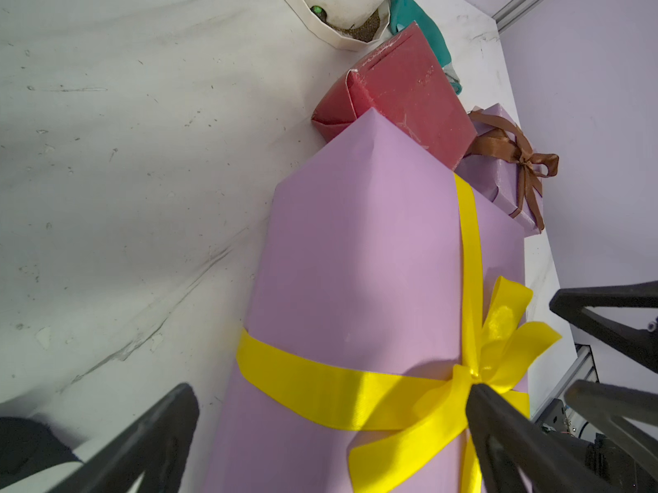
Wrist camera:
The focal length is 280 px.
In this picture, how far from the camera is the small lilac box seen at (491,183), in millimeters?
327 mm
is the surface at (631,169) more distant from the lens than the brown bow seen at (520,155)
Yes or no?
Yes
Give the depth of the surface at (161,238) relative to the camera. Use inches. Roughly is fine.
8 in
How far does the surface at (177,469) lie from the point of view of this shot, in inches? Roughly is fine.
3 in
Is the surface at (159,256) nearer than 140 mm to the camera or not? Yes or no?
No
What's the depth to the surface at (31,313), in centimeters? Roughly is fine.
16 cm
